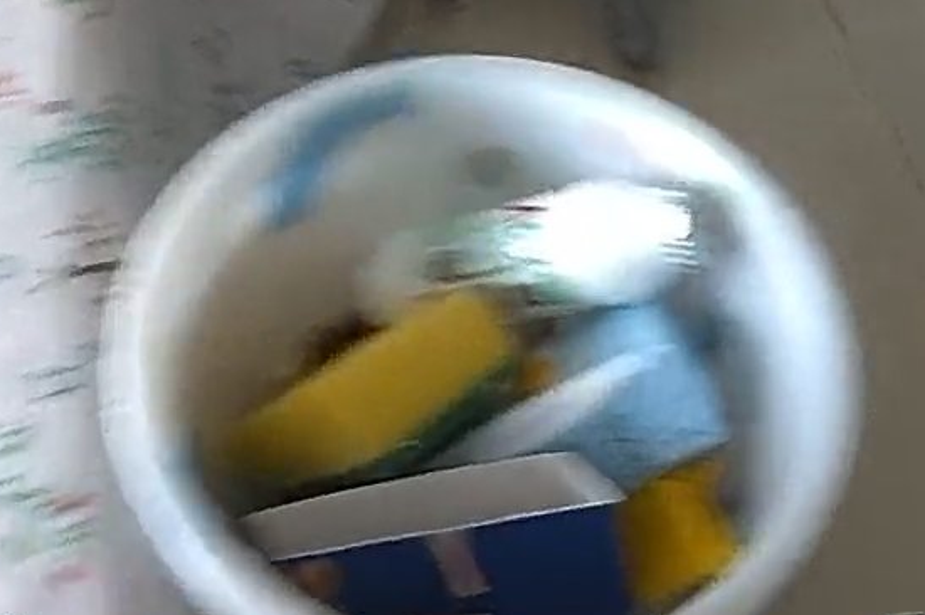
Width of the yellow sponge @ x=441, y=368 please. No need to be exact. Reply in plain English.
Maybe 0.04 m.

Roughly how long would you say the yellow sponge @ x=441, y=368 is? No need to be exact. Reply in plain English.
around 0.09 m

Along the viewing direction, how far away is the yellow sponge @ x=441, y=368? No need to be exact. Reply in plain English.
About 0.29 m.

